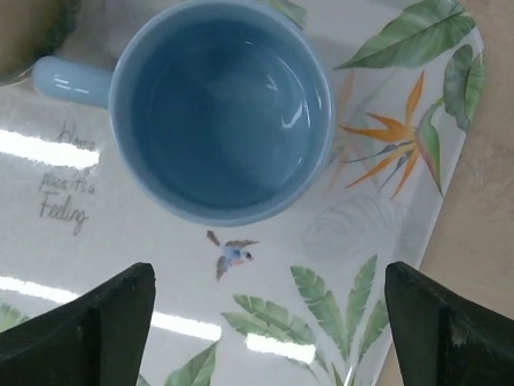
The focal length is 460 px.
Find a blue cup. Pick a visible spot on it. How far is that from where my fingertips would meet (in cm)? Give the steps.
Where the fingertips would meet: pixel (269, 271), depth ~ 15.0 cm
Blue cup: pixel (217, 94), depth ~ 25.6 cm
Forward = object depth - fingertip depth = 25.6 - 15.0 = 10.6 cm
Right of the fingertips ~ -3.0 cm
Down from the fingertips ~ -8.8 cm
Distance = sqrt(forward**2 + right**2 + down**2) = sqrt(10.6**2 + (-3.0)**2 + (-8.8)**2) = 14.1 cm
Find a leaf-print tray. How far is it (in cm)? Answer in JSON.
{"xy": [22, 208], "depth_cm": 26.8}
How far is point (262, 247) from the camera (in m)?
0.279
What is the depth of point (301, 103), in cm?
25.6
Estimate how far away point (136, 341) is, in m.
0.130
